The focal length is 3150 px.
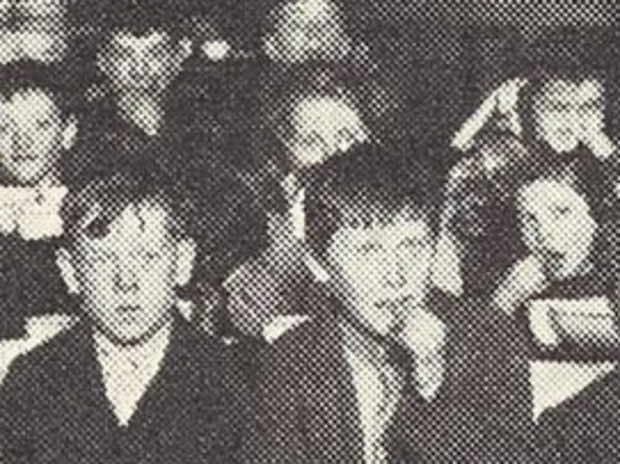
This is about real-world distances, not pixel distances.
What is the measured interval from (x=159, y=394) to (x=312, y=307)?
69 cm

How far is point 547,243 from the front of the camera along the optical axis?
536cm

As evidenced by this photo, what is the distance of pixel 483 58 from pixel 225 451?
17.7 feet

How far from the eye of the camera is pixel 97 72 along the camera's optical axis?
862 cm

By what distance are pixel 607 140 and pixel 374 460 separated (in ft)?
8.17

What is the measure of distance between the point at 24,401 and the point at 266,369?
316mm

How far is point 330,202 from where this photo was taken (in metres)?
4.25

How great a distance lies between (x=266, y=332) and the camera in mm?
4947

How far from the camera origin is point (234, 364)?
4039 mm

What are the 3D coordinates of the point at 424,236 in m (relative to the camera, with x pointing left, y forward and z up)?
(-0.15, 4.08, -0.01)

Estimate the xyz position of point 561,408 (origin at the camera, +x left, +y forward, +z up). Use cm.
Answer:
(-32, 395, -22)

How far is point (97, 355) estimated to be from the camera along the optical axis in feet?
13.2

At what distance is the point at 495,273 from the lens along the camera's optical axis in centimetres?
561

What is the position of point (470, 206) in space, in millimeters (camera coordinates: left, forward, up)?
(-298, 5849, 47)

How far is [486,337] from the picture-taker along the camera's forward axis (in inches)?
167

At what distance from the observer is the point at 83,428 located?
3.98 meters
